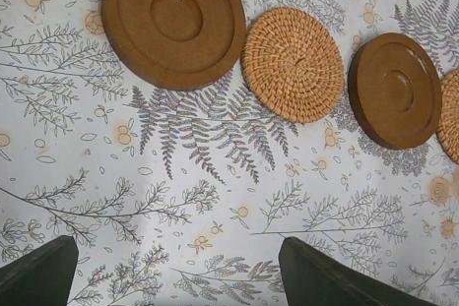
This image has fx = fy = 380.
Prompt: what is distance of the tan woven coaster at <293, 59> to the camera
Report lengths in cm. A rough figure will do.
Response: Estimated at 32 centimetres.

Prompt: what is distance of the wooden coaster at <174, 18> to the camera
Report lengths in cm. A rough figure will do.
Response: Estimated at 28 centimetres.

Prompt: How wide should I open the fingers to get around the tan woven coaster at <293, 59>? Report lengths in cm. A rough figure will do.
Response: Maybe 10 centimetres.

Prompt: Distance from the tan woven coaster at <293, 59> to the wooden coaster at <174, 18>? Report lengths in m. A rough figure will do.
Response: Around 0.10 metres.

